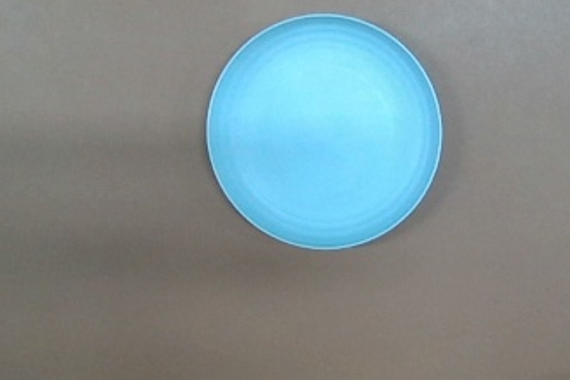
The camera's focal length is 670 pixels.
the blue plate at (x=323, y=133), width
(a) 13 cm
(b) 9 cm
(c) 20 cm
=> (c) 20 cm
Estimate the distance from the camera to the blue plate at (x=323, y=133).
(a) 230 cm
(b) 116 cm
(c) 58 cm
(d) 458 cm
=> (c) 58 cm
